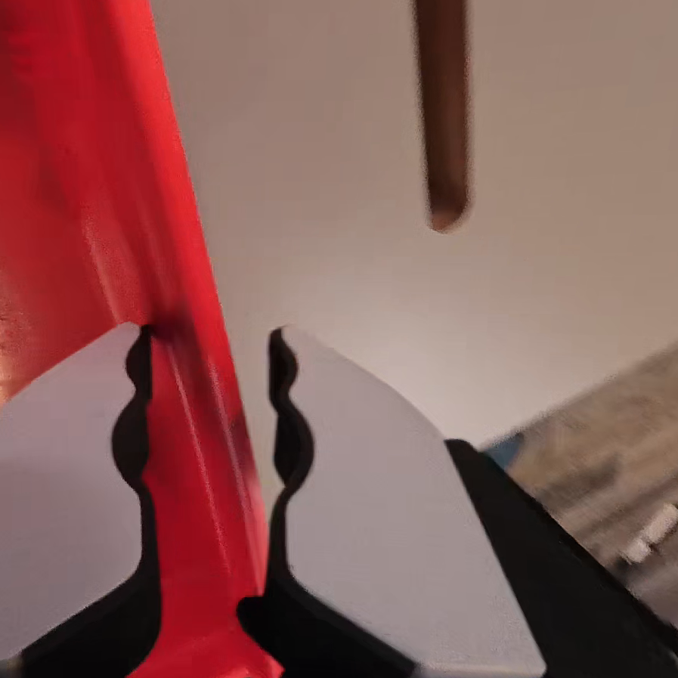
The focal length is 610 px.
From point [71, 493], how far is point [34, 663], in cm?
2.4
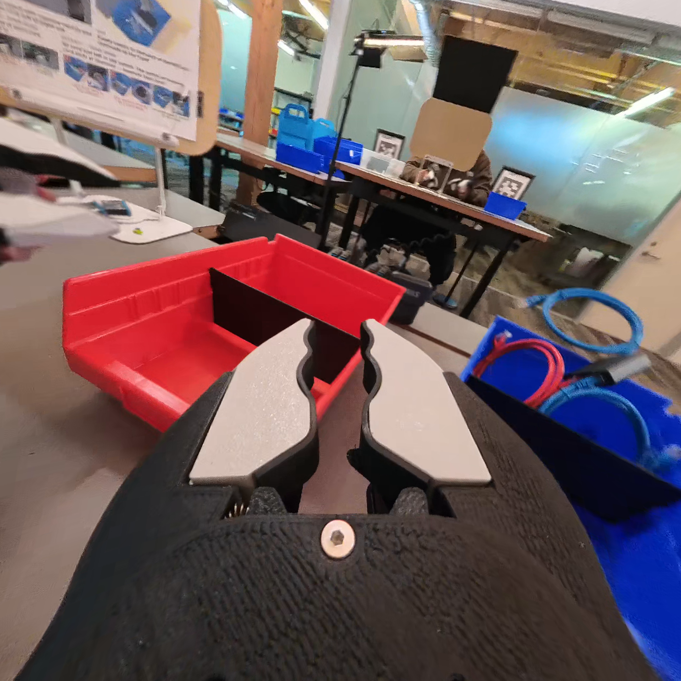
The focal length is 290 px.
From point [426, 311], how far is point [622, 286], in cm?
391.7
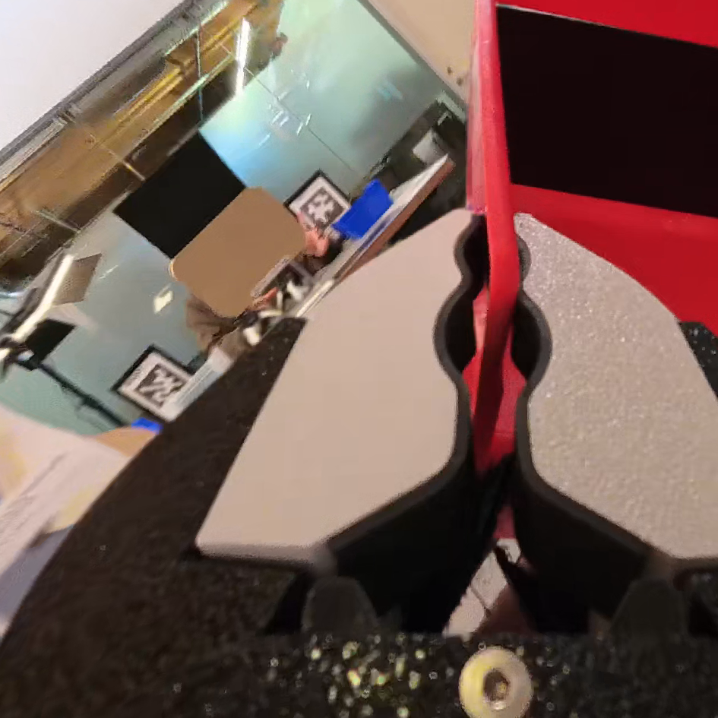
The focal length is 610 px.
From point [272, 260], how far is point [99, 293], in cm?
239.0
